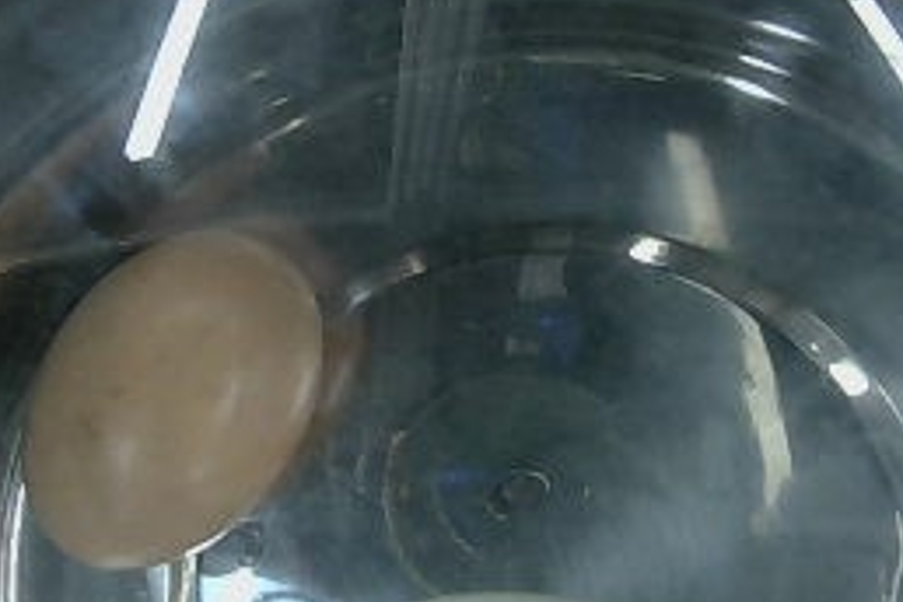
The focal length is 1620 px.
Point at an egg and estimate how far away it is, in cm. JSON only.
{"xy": [173, 400], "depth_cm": 26.0}
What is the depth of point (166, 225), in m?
0.247
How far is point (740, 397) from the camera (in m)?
0.276
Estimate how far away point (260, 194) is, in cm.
25.2
